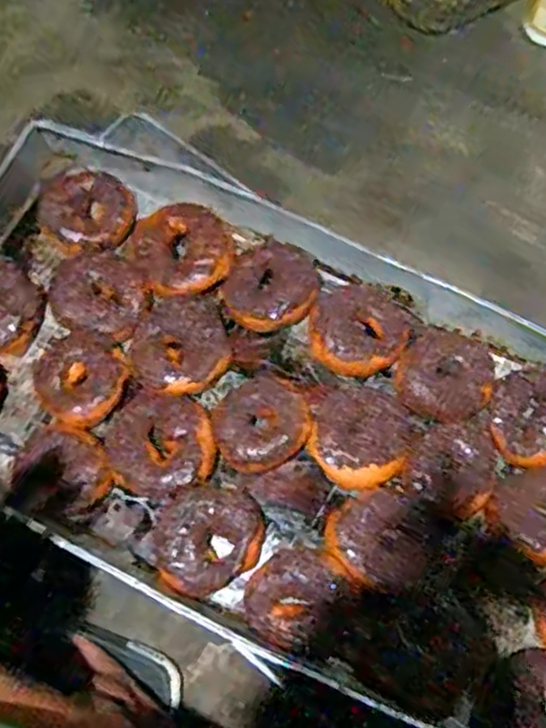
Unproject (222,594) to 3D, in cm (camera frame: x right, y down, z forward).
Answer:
(-4.8, 22.2, 65.4)

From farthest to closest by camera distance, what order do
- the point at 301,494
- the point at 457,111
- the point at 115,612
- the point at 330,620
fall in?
1. the point at 457,111
2. the point at 115,612
3. the point at 301,494
4. the point at 330,620

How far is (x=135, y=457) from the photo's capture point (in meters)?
0.672

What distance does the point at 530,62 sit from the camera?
1.068 meters

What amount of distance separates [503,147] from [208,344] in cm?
57.9

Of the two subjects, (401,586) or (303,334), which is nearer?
(401,586)

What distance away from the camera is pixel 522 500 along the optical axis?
660 mm

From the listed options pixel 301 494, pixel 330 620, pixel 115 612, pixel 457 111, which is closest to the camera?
pixel 330 620

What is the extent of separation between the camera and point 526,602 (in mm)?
630

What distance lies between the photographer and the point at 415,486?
0.663 meters

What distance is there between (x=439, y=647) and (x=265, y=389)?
0.295 metres

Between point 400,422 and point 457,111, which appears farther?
point 457,111

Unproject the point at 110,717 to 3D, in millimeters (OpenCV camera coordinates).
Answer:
(-152, 331, 630)

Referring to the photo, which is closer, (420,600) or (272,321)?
(420,600)

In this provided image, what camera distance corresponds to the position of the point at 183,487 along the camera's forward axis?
0.652 meters

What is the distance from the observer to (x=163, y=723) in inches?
26.23

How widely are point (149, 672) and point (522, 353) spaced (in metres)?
0.516

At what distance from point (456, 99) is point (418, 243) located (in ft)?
0.722

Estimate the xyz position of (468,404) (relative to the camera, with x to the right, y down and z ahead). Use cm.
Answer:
(19.5, 4.2, 69.1)

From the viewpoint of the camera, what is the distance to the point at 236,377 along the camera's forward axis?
72.3cm

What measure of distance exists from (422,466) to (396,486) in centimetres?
3.2

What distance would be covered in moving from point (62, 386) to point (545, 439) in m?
0.485

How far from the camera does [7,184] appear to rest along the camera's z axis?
780mm
